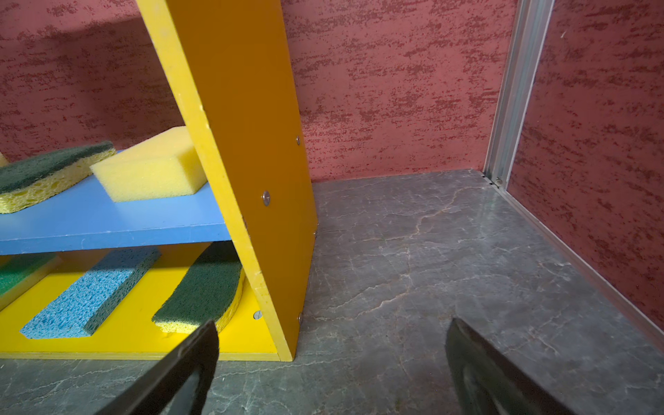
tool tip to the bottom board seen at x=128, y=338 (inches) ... 10.3
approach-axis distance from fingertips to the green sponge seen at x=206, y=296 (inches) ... 4.3
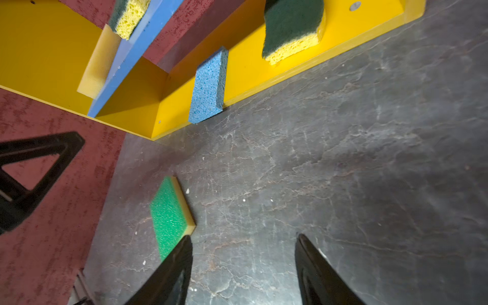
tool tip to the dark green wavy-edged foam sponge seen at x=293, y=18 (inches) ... 8.5
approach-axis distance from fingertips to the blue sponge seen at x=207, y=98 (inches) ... 8.9
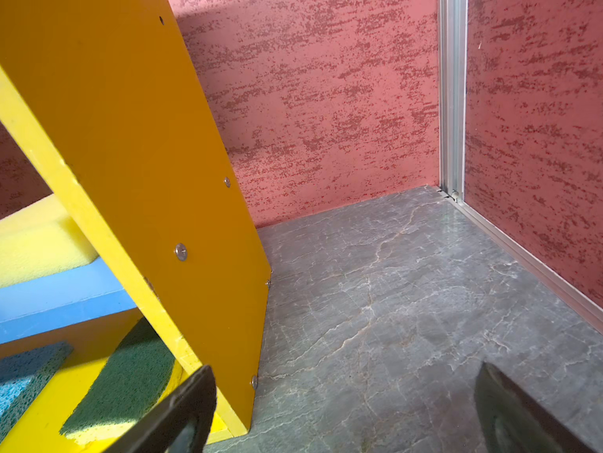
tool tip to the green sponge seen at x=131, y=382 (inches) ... 9.0
